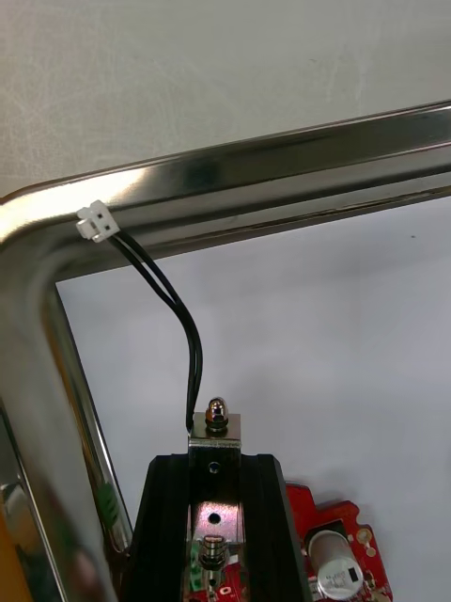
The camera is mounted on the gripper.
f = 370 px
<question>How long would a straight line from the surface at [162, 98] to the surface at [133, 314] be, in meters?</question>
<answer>In the real scene, the surface at [162, 98] and the surface at [133, 314] are separated by 0.074 meters, point to point.</answer>
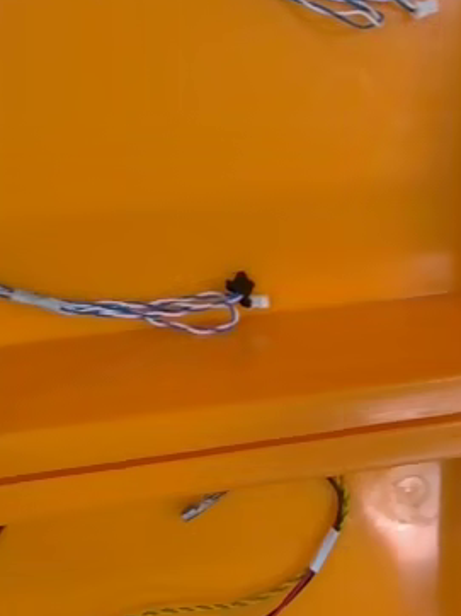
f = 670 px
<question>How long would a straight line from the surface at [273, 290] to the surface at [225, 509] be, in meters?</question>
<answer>In the real scene, the surface at [273, 290] and the surface at [225, 509] are separated by 0.105 meters, point to point.</answer>
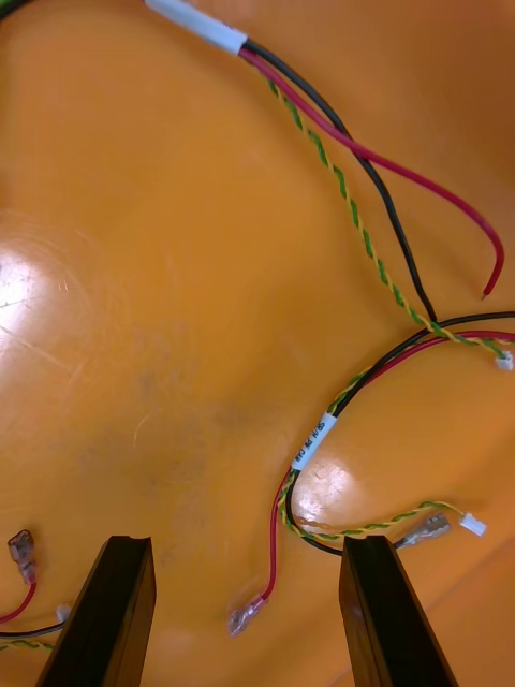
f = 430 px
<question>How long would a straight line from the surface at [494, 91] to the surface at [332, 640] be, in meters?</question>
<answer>In the real scene, the surface at [494, 91] and the surface at [332, 640] are separated by 0.211 meters, point to point.</answer>
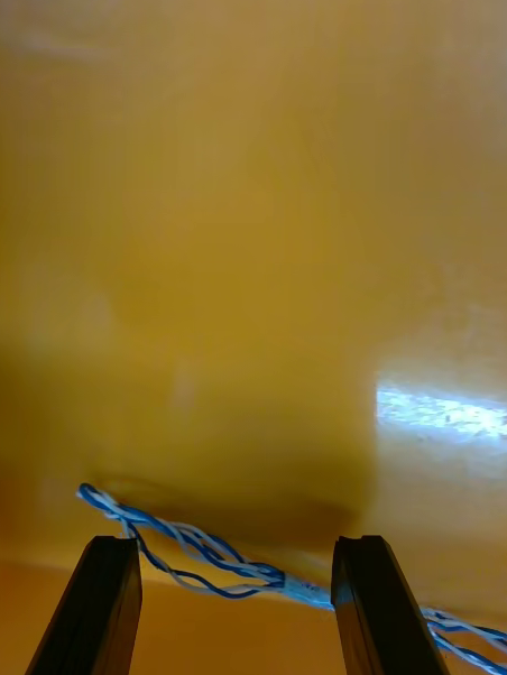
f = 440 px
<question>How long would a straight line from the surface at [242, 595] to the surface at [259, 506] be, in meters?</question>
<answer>In the real scene, the surface at [242, 595] and the surface at [259, 506] are separated by 0.043 meters, point to point.</answer>
